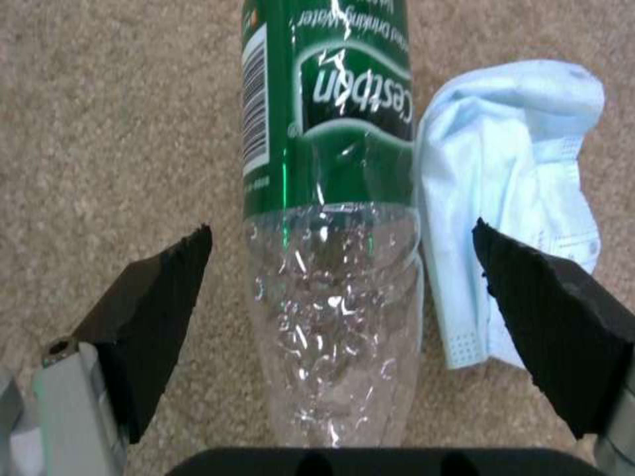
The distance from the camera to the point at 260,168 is 0.098 m.
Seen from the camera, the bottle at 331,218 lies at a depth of 0.092 m.
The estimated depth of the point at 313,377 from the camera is 0.096 m.
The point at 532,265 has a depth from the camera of 0.094 m.
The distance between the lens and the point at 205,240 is 0.121 m.
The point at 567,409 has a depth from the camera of 0.081 m.
